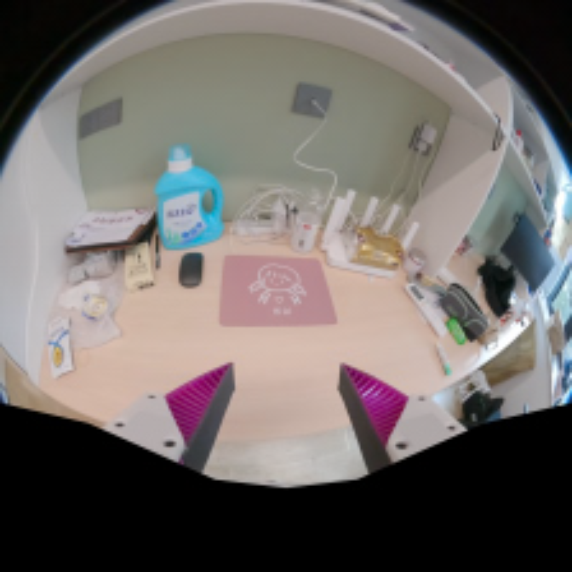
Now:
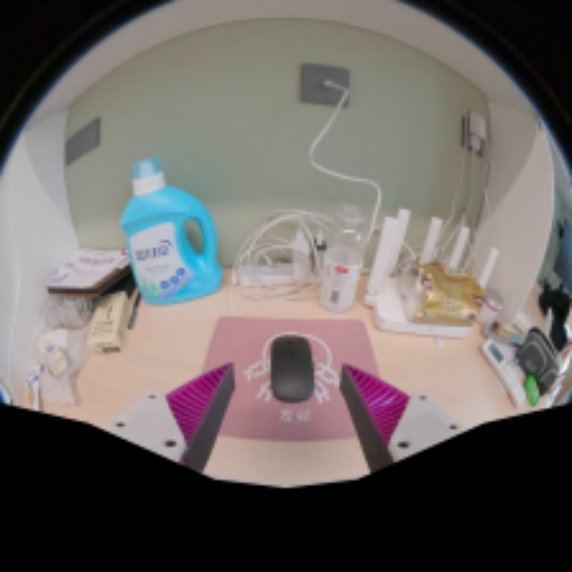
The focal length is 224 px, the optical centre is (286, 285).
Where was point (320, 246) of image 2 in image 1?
[292, 209]
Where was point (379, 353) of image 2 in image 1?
[329, 279]
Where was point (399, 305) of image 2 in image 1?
[343, 251]
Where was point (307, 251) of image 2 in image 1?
[284, 213]
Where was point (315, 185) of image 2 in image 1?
[292, 168]
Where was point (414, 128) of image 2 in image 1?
[371, 134]
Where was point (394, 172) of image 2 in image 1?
[349, 163]
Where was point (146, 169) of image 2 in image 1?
[179, 154]
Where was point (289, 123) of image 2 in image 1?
[281, 126]
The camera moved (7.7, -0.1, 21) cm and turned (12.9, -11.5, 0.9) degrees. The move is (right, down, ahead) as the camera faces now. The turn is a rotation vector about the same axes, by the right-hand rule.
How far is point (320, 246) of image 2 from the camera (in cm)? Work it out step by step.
Match in image 1: (292, 209)
Lens distortion: small
Without the rotation = (292, 209) rotated by (-12.9, 11.5, -0.9) degrees = (336, 261)
Disparity in x = 336 - 320 = 16 px
Pixels from centre = 336 - 286 = 50 px
Depth = (focal length · move right - pixels from centre · move ahead) / disparity = (224 · 7.7 - 50 · 21) / 16 = (1724.8 - 1050) / 16 = 674.8 / 16 = 42.2 cm
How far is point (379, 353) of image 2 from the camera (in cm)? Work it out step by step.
Match in image 1: (329, 279)
Lens distortion: too large to triangulate
Depth ≈ 32.5 cm
